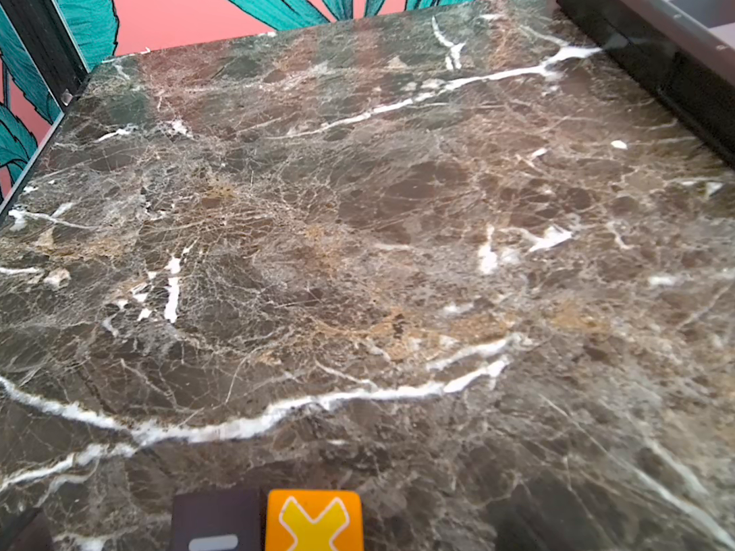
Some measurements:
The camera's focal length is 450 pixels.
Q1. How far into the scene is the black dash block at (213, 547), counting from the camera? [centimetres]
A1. Around 13.3 centimetres

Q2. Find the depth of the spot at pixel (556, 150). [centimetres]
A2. Around 26.0 centimetres

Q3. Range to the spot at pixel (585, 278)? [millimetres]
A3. Around 211 millimetres

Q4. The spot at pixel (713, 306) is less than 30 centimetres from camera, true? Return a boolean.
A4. True

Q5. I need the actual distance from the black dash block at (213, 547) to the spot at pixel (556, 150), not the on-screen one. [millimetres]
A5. Around 235 millimetres

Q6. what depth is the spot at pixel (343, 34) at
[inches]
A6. Around 13.9 inches

